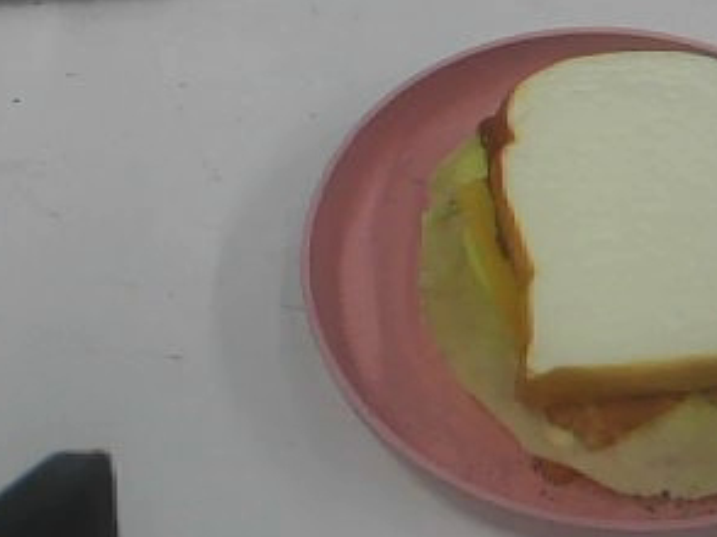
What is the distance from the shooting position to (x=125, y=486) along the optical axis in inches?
15.56

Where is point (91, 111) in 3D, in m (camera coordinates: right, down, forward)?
(-0.105, -0.063, 0.496)

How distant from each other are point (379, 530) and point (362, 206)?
119mm

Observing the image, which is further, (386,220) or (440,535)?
(386,220)

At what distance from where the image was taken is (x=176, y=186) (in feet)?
1.538

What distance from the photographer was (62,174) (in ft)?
1.563

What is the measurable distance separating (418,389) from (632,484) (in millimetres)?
76

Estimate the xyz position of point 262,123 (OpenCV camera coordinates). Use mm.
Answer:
(-38, -57, 486)

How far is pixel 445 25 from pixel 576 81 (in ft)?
0.369

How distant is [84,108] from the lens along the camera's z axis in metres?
0.497

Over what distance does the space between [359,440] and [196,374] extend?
6.1 centimetres

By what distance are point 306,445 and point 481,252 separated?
0.084 meters

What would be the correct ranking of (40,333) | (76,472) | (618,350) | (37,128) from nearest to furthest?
(76,472) → (618,350) → (40,333) → (37,128)

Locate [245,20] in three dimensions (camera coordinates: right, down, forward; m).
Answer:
(-0.048, -0.106, 0.523)

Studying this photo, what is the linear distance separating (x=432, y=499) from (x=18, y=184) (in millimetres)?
205

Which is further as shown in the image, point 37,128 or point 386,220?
point 37,128

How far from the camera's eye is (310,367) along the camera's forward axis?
41.5cm

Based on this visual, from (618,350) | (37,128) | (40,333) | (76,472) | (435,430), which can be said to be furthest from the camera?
(37,128)

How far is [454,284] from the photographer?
1.330ft

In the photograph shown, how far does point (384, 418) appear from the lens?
1.281 ft

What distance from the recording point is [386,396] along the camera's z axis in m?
0.398

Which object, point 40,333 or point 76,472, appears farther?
point 40,333

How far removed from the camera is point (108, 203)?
466 mm
